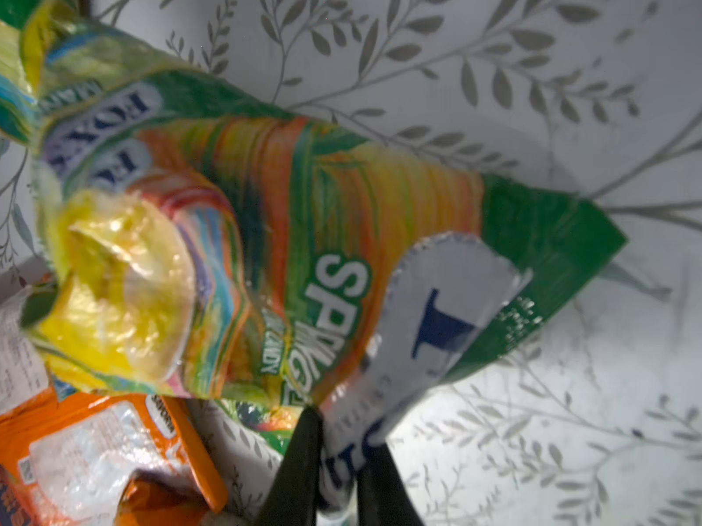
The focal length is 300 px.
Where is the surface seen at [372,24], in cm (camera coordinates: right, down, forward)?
(0.7, -7.0, 9.2)

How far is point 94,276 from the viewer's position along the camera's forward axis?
0.07m

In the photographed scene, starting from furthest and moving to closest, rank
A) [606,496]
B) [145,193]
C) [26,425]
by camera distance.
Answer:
[26,425] > [606,496] > [145,193]

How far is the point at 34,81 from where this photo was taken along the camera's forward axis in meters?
0.11

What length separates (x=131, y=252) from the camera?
2.55 inches

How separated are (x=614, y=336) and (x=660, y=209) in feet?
0.11

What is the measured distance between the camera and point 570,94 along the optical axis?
81mm

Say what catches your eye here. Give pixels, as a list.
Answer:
- green-and-yellow packet [252,227]

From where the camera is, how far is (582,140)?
0.08m

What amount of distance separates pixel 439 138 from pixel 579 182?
1.58 inches

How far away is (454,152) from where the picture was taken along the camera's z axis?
9.2 centimetres

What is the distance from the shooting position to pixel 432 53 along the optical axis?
8.8 cm

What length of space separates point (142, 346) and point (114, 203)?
0.102 feet

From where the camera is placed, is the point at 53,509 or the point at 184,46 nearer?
the point at 184,46

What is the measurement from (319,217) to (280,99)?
6.1cm

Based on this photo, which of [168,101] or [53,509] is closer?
[168,101]

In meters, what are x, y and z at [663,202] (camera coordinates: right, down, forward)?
(0.082, -0.015, 0.080)

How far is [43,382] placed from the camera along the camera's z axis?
5.35 inches
